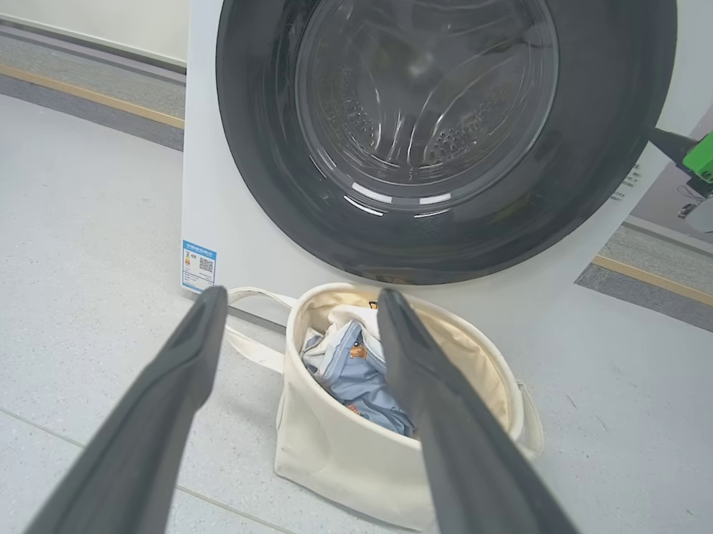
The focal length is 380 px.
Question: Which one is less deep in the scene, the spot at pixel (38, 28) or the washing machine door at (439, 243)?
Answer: The washing machine door at (439, 243) is closer.

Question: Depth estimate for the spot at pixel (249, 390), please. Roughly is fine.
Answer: Depth: 25 inches.

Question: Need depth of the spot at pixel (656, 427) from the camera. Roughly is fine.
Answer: Depth: 33 inches.

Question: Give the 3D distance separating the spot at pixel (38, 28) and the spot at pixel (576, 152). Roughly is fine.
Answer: That's roughly 82 inches.

